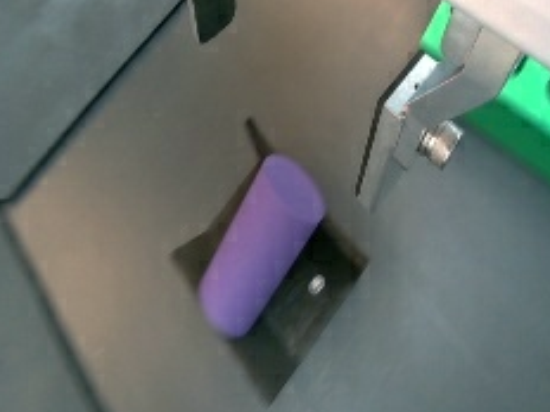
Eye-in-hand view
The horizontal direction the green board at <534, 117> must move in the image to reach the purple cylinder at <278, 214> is left.
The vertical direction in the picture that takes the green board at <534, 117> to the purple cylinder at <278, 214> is down.
